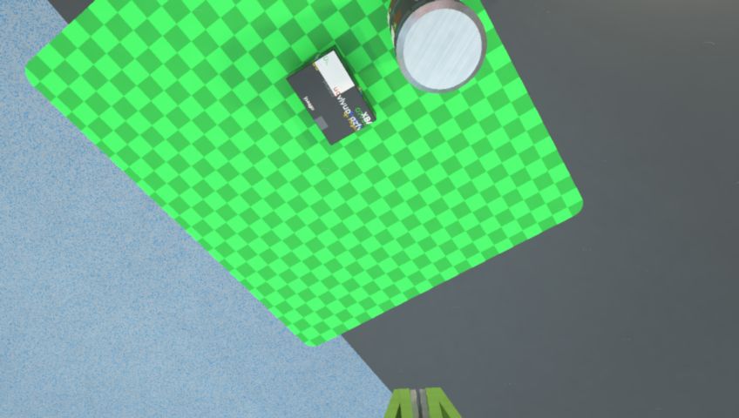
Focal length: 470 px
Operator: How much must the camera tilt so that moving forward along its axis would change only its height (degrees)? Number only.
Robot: 31
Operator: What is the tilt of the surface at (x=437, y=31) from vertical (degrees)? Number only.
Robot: 90
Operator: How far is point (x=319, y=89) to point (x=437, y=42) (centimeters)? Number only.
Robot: 15.1
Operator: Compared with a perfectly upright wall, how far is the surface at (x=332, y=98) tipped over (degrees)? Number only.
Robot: 90
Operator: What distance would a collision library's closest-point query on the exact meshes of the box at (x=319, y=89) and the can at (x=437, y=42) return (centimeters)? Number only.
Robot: 4.5
